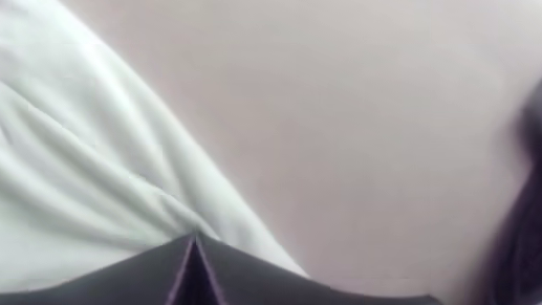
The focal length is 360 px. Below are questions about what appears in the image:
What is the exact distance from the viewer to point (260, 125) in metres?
0.126

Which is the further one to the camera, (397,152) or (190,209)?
(397,152)

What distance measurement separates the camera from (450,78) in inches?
5.37

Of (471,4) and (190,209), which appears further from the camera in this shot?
(471,4)

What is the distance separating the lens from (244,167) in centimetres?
12.2

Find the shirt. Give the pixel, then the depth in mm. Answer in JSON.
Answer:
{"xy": [40, 172], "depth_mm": 106}

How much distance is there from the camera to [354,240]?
0.390ft

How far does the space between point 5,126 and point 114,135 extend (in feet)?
0.156

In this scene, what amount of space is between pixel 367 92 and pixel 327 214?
0.156 feet

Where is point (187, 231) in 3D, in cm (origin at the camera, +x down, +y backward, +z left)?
(2.4, -10.5, 2.5)

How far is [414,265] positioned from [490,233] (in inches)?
1.48

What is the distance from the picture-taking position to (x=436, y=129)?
0.428 feet

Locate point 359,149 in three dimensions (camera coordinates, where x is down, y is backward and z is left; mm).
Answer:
(-1, -126, -32)

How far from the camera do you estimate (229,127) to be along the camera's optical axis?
12.5 cm

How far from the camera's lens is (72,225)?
10.3 cm

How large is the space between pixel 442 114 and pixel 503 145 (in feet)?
0.111

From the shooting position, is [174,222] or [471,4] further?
[471,4]

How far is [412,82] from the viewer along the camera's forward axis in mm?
134
